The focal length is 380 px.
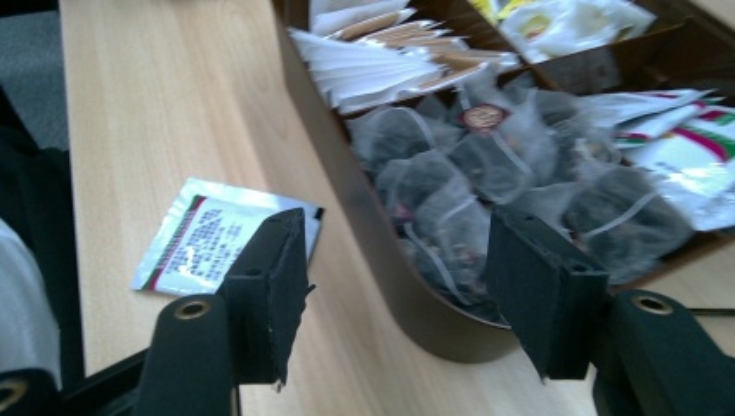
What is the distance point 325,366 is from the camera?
0.174 metres

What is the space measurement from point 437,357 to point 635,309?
0.129 metres

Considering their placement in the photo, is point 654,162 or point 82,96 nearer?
point 654,162

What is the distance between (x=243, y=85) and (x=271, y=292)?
0.771 ft

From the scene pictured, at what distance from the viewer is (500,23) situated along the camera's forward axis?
0.863 feet

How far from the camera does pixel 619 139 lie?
20.0cm

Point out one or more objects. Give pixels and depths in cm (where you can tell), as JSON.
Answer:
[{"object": "sachet", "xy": [198, 238], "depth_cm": 20.3}, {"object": "mesh bags", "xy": [468, 163]}, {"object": "tray wall", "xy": [408, 304], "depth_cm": 15.5}]

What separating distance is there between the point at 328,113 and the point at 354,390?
4.98 inches

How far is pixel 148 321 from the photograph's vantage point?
181 millimetres

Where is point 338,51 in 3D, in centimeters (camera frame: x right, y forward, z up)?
(-1.6, 21.2, 8.8)

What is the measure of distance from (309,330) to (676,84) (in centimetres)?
29.2

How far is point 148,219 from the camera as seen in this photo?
0.687 ft

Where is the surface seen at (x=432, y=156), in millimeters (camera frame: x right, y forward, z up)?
(30, 171, 23)

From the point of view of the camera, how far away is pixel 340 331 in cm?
18.2

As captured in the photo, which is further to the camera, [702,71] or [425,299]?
[702,71]

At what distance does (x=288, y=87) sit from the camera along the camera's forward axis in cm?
26.0

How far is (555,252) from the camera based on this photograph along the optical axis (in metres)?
0.074

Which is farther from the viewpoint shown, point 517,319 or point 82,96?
point 82,96
